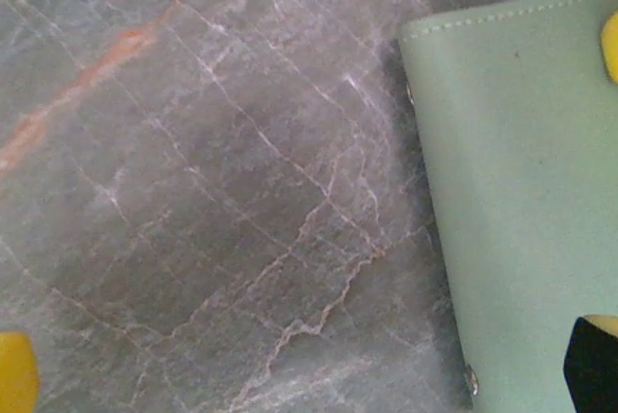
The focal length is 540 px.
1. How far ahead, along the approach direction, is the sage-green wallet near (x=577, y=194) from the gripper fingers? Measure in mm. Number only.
46
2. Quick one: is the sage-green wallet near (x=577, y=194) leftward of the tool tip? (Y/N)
N
